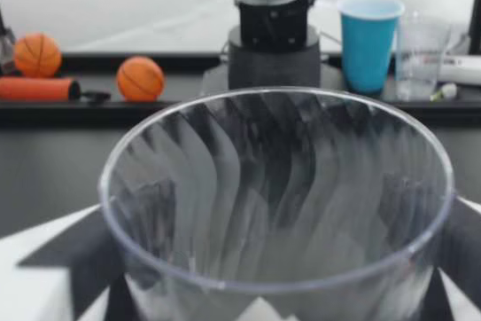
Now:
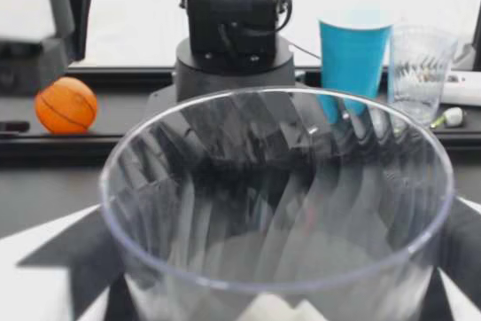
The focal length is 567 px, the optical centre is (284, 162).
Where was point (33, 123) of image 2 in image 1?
[113, 94]
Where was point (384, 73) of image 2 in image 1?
[393, 57]
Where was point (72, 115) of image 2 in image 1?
[145, 87]
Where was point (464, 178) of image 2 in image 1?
[453, 141]
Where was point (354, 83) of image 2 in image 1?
[368, 64]
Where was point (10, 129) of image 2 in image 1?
[97, 97]
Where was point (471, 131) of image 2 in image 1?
[463, 101]
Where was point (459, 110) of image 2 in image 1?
[454, 86]
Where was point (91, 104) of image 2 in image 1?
[160, 78]
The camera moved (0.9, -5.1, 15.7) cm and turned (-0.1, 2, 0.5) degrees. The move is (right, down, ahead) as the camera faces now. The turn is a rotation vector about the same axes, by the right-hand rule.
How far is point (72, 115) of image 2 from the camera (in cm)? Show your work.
Match in image 1: (145, 87)
Lens distortion: small
With the camera's turn undone = (145, 87) rotated by (0.1, -2, -0.5) degrees = (123, 87)
Disparity in x = 123 − 72 = 51 px
Pixels from centre = 123 − 284 = -161 px
Depth = (focal length × move right − pixels from centre × move ahead) / disparity = (567 × 0.9 − (-161) × 15.7) / 51 = (510.3 − (-2527.7)) / 51 = 3038 / 51 = 59.6 cm
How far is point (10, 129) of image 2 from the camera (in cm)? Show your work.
Match in image 1: (97, 97)
Lens distortion: small
With the camera's turn undone = (97, 97) rotated by (0.1, -2, -0.5) degrees = (74, 97)
Disparity in x = 74 − 10 = 64 px
Pixels from centre = 74 − 284 = -210 px
Depth = (focal length × move right − pixels from centre × move ahead) / disparity = (567 × 0.9 − (-210) × 15.7) / 64 = (510.3 − (-3297)) / 64 = 3807.3 / 64 = 59.5 cm
